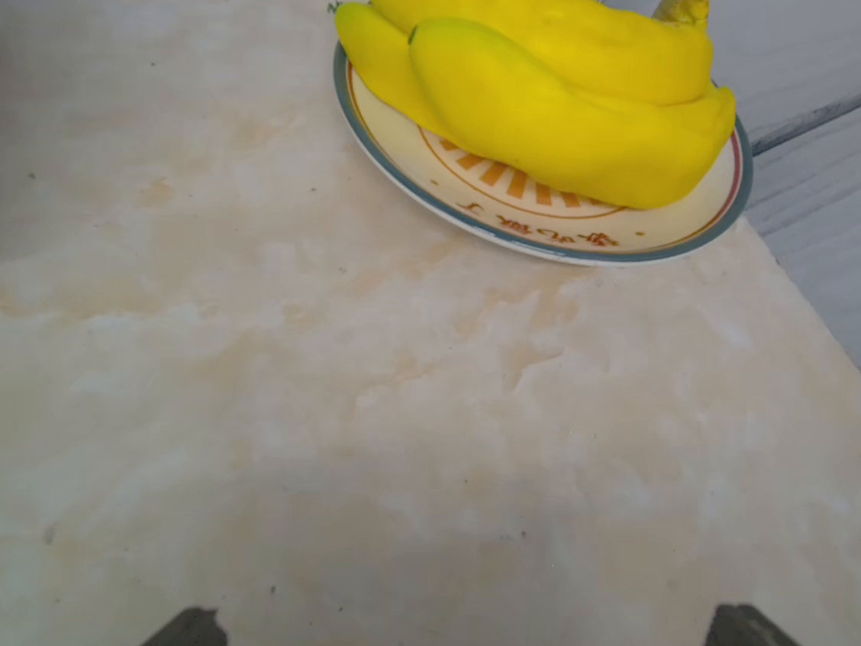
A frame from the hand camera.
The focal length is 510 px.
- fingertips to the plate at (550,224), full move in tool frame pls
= 3.0 centimetres to the right, then 2.7 centimetres up, then 13.3 centimetres forward
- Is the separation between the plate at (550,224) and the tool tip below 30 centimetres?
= Yes
